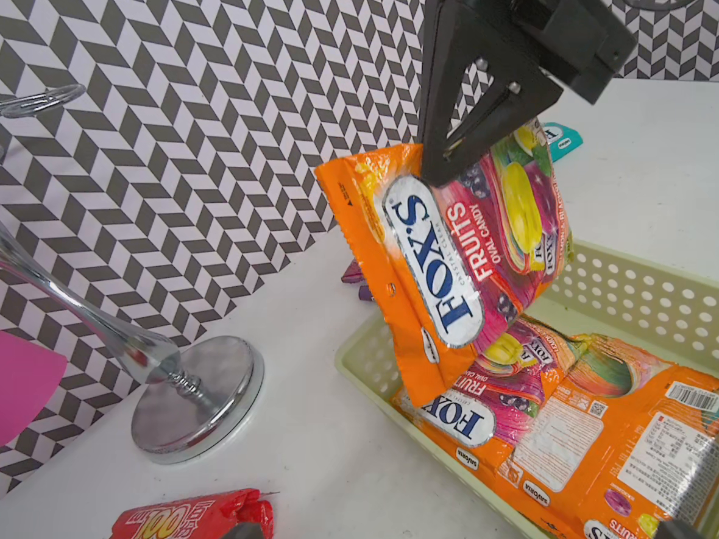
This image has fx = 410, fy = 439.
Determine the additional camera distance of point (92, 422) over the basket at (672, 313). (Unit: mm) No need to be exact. ~313 mm
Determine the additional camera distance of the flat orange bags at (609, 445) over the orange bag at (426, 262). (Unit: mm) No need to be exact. ~38 mm
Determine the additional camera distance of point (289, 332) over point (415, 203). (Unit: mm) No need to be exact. ~312 mm
